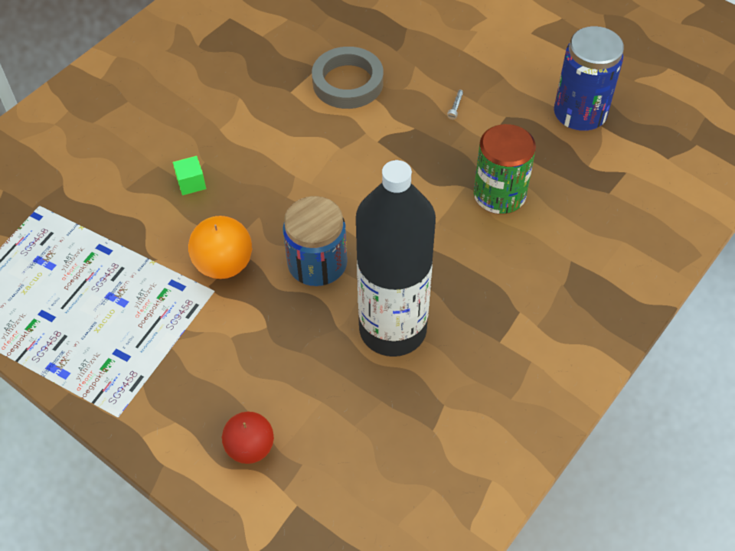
the jar @ 589,78 observed depth (cm) = 137
distance camera to the can @ 504,168 (cm) = 130
measured distance the cube @ 189,175 to the jar @ 589,78 (cm) = 57
the cube @ 189,175 distance from viewpoint (cm) = 138
more distant of the spot at pixel 383,132 / the spot at pixel 365,334 = spot at pixel 383,132
the spot at pixel 53,269 distance to camera (cm) = 133
